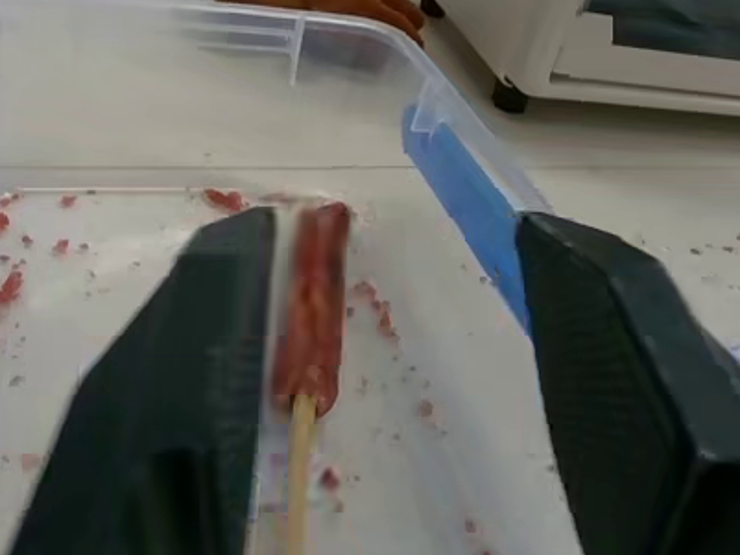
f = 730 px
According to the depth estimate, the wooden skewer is one hundred seventy-eight millimetres from the camera.
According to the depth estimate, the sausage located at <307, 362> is one hundred eighty-seven millimetres from the camera.
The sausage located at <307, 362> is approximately sixteen millimetres in width.
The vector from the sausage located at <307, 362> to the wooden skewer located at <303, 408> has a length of thirteen millimetres.
